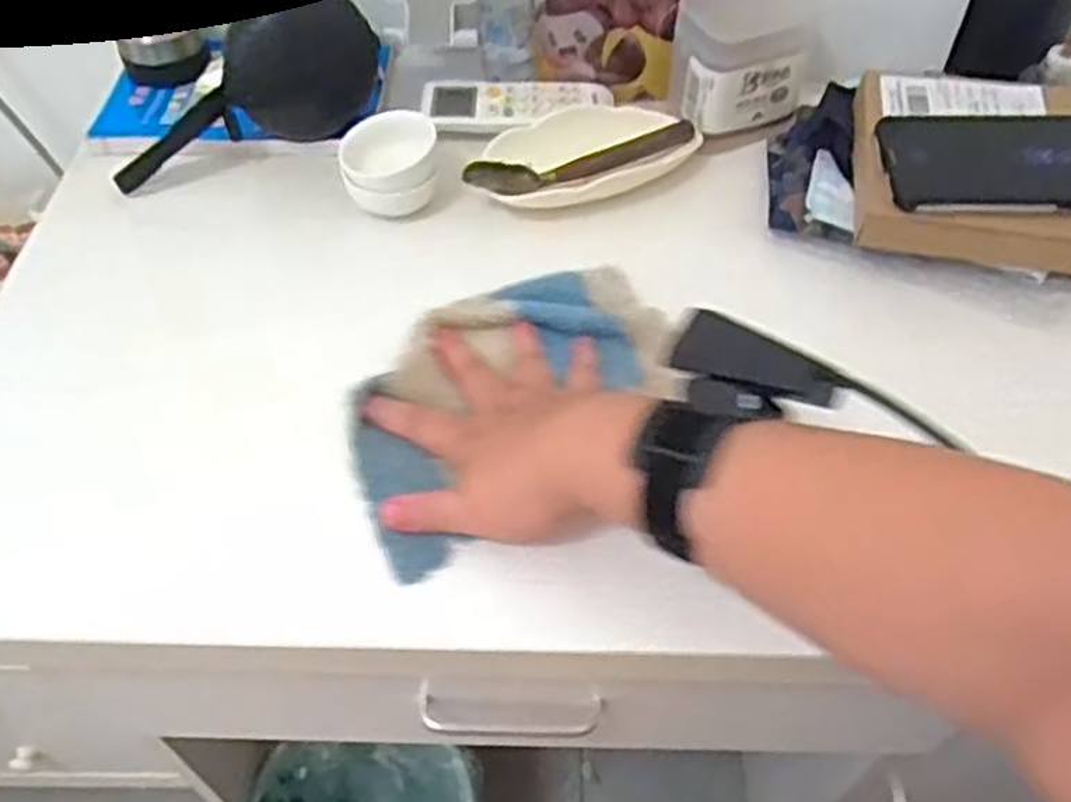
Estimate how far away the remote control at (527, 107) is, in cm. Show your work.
Edge pixels: (421, 104), (615, 104)
Physical size across the view ≈ 13.3 cm
Apparent size = 615 − 421 = 194 px
Focal length ≈ 890 px
Depth = focal length × physical size / apparent size = 890 × 13.3 / 194 = 61.0 cm
